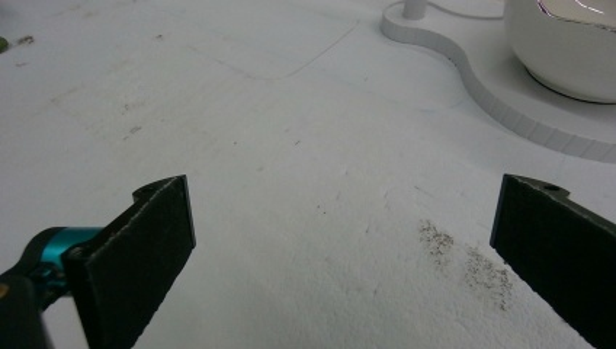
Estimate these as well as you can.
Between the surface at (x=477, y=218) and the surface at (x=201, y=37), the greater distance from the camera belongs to the surface at (x=201, y=37).
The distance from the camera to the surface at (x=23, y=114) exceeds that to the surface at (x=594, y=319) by 19.6 centimeters.
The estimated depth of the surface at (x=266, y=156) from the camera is 21.4 centimeters.
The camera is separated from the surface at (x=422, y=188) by 18.9 centimeters.
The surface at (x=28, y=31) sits 36.1 centimeters from the camera.
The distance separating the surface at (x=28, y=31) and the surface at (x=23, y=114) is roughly 17.2 centimeters.
